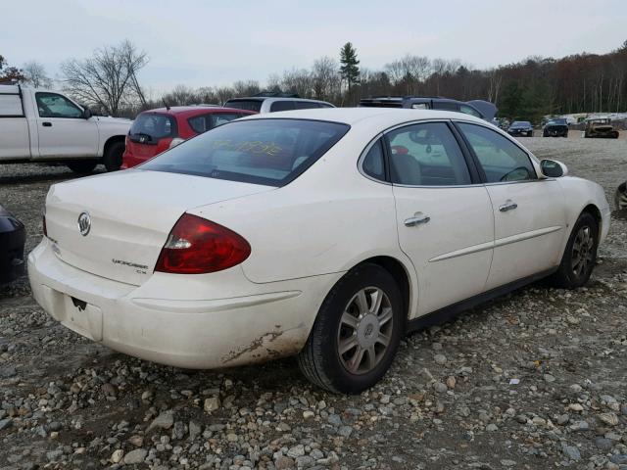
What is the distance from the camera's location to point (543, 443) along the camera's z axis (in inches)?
102

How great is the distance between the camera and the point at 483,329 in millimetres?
3857

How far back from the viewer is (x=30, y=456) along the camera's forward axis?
2.46m

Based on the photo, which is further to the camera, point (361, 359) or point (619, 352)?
point (619, 352)

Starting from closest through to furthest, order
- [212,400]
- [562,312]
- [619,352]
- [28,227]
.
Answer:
1. [212,400]
2. [619,352]
3. [562,312]
4. [28,227]

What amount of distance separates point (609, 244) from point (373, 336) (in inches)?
168

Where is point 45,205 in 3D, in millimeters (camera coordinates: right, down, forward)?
(-1443, -161, 3092)

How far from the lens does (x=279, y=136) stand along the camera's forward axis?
3.24 metres

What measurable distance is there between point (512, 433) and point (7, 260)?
3.66 metres

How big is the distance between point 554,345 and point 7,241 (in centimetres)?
390

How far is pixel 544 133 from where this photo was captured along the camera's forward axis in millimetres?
42875

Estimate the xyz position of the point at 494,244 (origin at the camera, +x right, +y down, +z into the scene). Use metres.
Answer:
(1.13, 0.06, 3.58)

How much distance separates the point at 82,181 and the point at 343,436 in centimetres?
182

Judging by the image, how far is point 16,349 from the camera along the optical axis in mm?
3512

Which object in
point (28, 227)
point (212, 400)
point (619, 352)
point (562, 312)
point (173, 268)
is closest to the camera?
point (173, 268)

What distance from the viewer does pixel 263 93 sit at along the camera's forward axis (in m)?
15.9

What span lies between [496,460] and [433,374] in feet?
2.63

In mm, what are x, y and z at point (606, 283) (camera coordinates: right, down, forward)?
(2460, 407, 4812)

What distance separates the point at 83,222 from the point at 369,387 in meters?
1.65

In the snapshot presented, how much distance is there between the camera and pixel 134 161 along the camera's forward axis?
8844 mm

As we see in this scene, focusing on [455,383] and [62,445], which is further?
[455,383]

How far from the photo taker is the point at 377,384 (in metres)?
3.09
